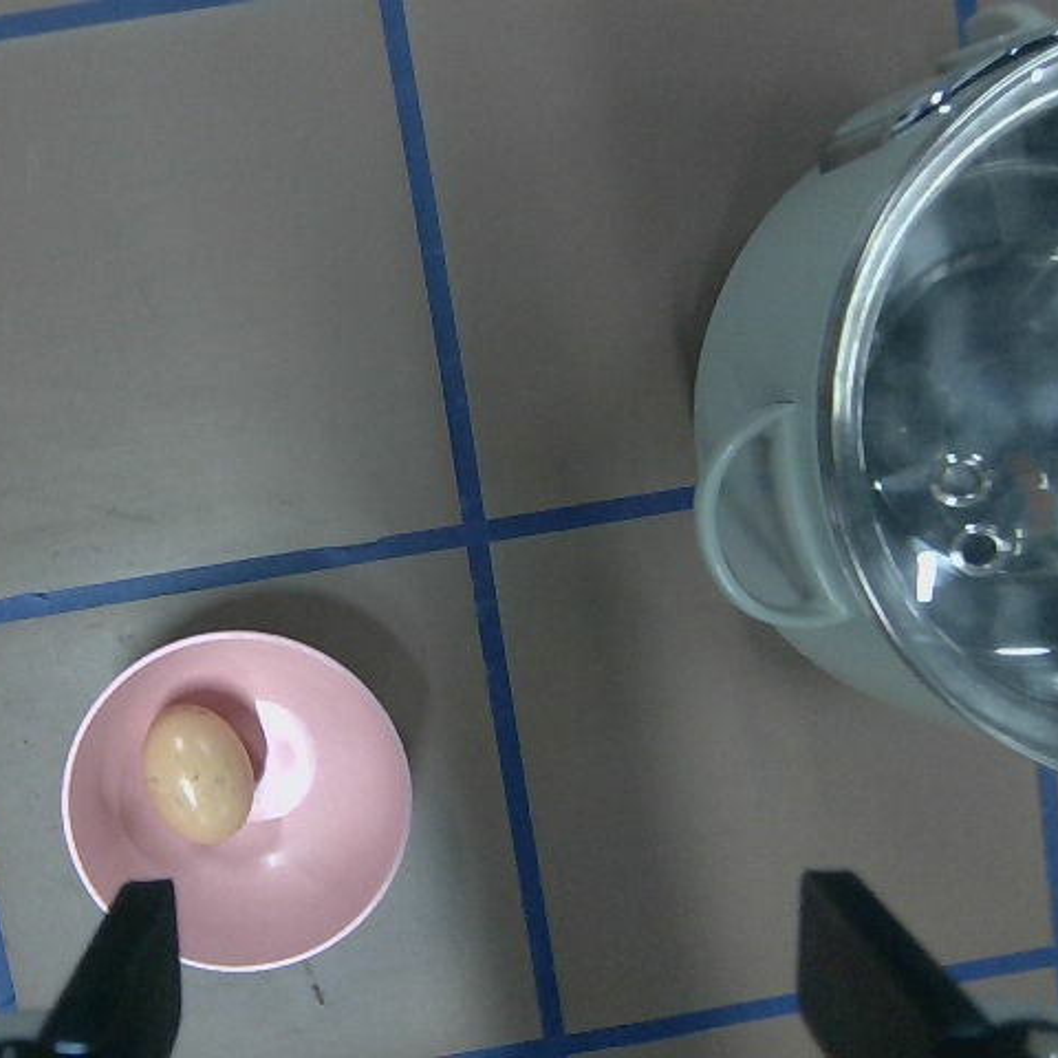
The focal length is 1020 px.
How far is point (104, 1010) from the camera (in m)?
0.112
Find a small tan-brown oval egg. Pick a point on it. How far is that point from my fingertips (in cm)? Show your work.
Where the fingertips would meet: pixel (479, 898), depth ≈ 16.0 cm
Small tan-brown oval egg: pixel (197, 759), depth ≈ 40.9 cm
Ahead = object depth - fingertip depth = 40.9 - 16.0 = 24.9 cm
Right of the fingertips ≈ -9.5 cm
Down from the fingertips ≈ 3.5 cm
Total distance = √(ahead² + right² + down²) = √(24.9² + (-9.5)² + 3.5²) = 26.9 cm
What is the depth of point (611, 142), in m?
0.430
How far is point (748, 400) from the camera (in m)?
0.357
